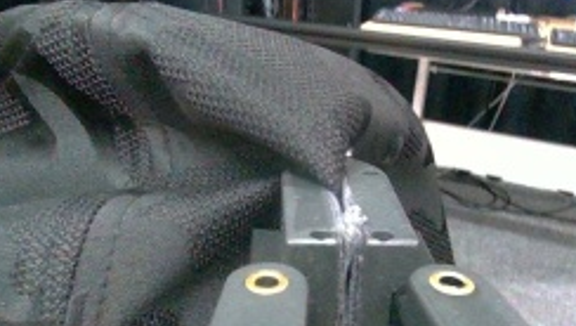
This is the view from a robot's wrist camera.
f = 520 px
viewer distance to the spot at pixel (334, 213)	9.2 cm.
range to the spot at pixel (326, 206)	9.4 cm.
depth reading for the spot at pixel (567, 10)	150.8 cm.
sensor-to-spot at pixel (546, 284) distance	164.2 cm.
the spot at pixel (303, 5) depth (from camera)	222.8 cm.
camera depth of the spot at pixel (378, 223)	8.7 cm.
